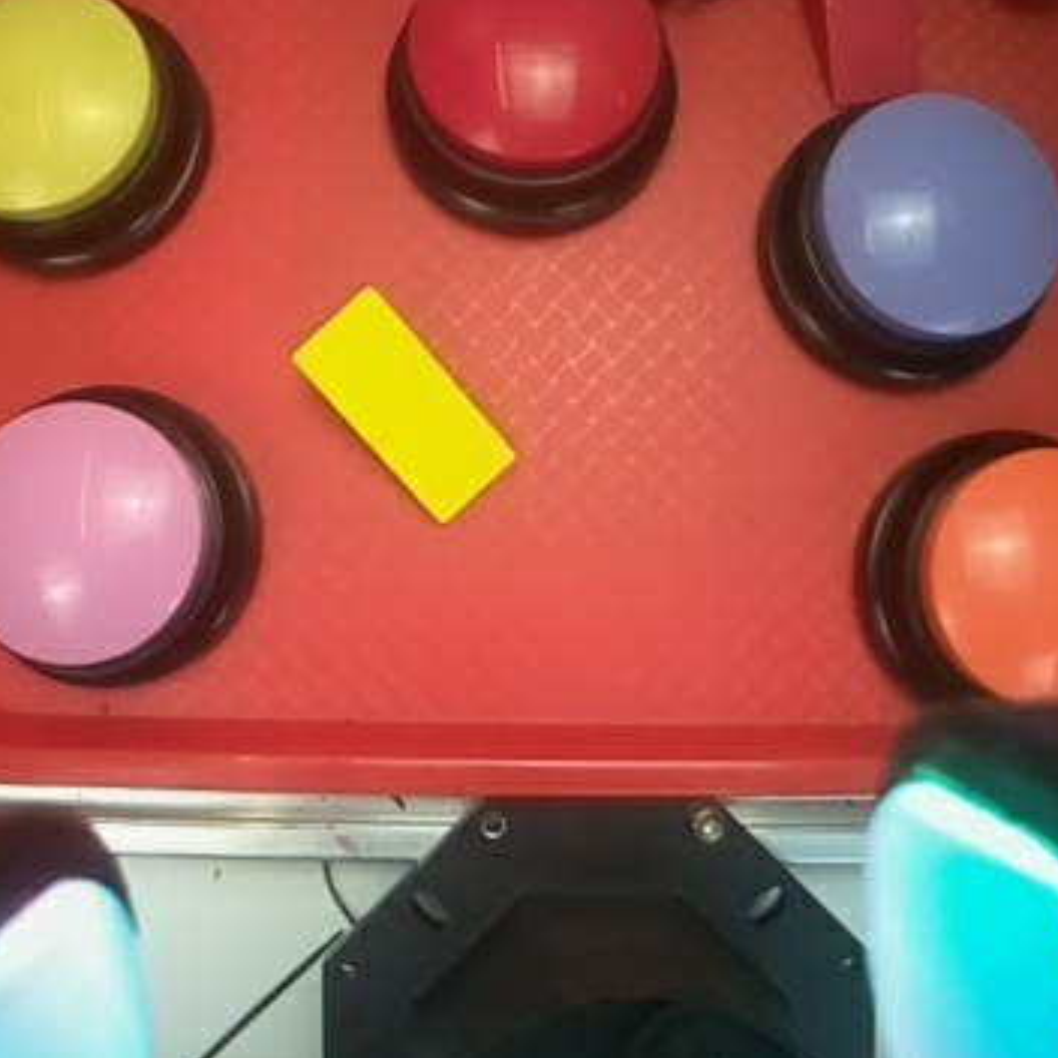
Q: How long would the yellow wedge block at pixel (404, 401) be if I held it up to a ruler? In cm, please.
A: Approximately 6.4 cm.
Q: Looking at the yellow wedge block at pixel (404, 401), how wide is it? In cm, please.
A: Approximately 3.1 cm.
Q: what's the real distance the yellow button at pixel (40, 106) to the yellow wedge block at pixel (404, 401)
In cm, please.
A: Approximately 12.6 cm.
